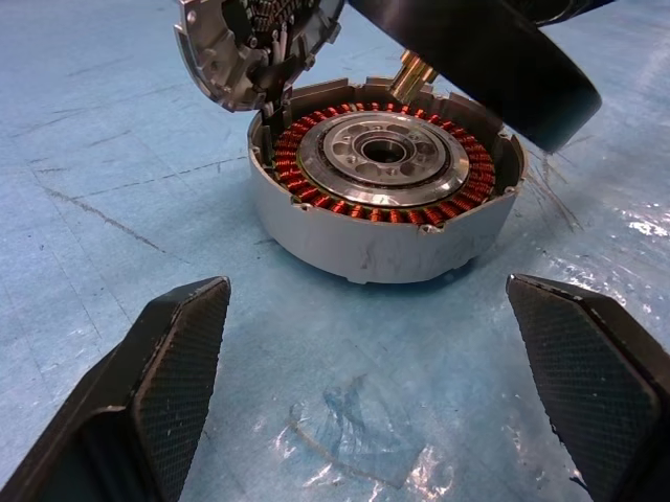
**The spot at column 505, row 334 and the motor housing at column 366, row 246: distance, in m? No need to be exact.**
Somewhere around 0.05 m.

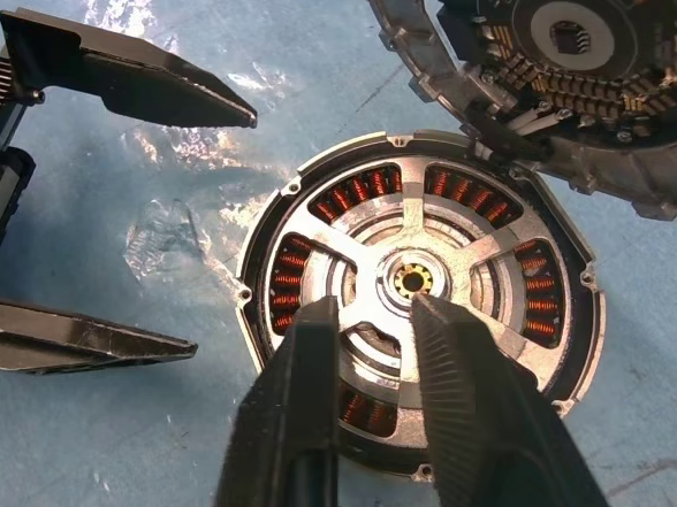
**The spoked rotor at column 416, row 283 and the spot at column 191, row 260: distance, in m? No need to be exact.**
Somewhere around 0.08 m.

